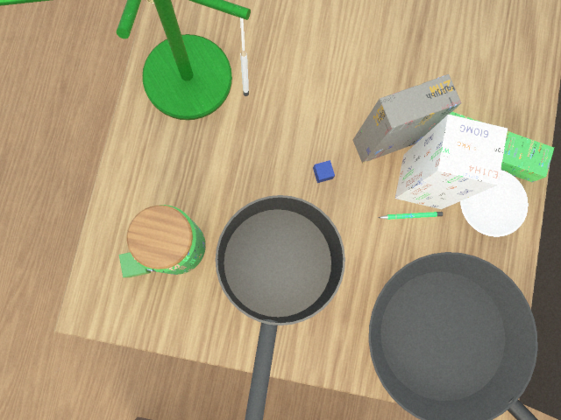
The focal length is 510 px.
[request] need distance the bowl seen at [497, 207] to the point at [146, 68]
Report lengths in cm.
[reply] ~57.8 centimetres
[request] Can you tell how far the jar seen at [166, 240] is from the camera, in cm?
[reply] ~61.7 centimetres
[request] Let me know the depth of the block seen at [131, 266]. Report lengths in cm.
[reply] ~72.3 centimetres
[request] Not the pixel distance, the real one: how far is the point at [537, 286] from the block seen at [131, 266], in cm?
[reply] ~93.6 centimetres
[request] Please compare the point at [217, 80] and the point at [17, 231] and say which is nearer to the camera.
[reply] the point at [217, 80]
[request] The jar seen at [166, 240] to the pot seen at [278, 273], how far, in cm?
[reply] ~20.3 centimetres
[request] Estimate the distance that separates the point at [190, 330] and the point at [217, 80]. Report lengths in cm.
[reply] ~37.8 centimetres
